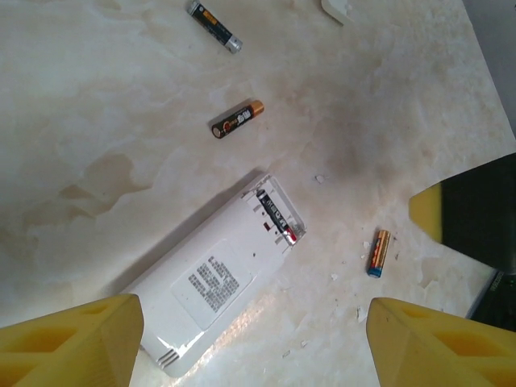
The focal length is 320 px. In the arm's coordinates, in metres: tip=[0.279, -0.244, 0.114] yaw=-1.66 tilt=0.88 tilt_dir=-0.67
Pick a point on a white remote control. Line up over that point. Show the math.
White remote control: pixel (211, 285)
Going straight down, the gripper lands at: (165, 295)
Gap right in the picture ≈ 0.026 m
Gap up in the picture ≈ 0.004 m
Picture right, in the arm's axes = (cos(yaw), sin(yaw)) = (cos(-1.66), sin(-1.66)) = (-0.089, -0.996)
Picture up, in the arm's axes = (-sin(yaw), cos(yaw)) = (0.996, -0.089)
Move = gap right × picture right + gap up × picture up = 0.026 × (-0.089, -0.996) + 0.004 × (0.996, -0.089) = (0.002, -0.026) m
New position = tip + move = (0.279, -0.244) + (0.002, -0.026) = (0.281, -0.270) m
Length of the move = √(0.002² + (-0.026)²) = 0.026 m
Lined up already (within 0.02 m)? 0.026 ≥ 0.02, so no
